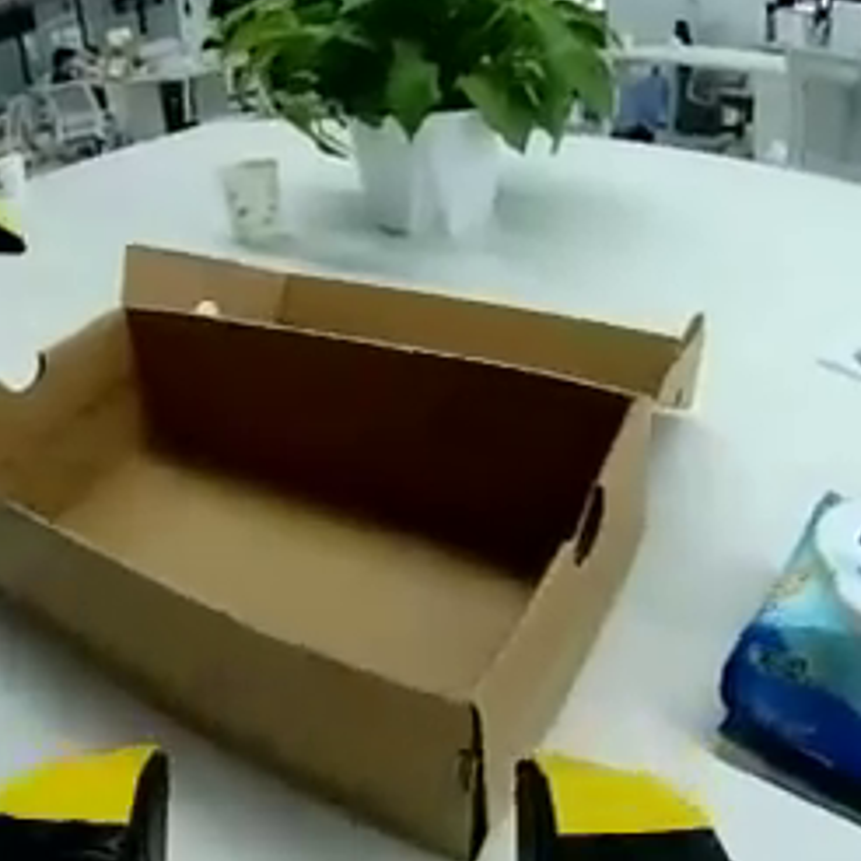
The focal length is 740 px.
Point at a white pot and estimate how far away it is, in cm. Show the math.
Location: (428, 183)
Edge pixels: (362, 175), (495, 175)
Size in the image = 495 - 362 = 133 px
Real size ≈ 13.6 cm
Depth = focal length × real size / size in the image = 740 × 13.6 / 133 = 75.7 cm
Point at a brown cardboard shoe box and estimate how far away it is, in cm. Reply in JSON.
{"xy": [337, 512], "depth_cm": 36.1}
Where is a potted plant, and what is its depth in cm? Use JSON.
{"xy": [446, 50], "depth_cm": 60.2}
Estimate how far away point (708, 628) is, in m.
0.268
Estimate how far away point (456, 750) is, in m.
0.169
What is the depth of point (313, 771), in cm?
22.4
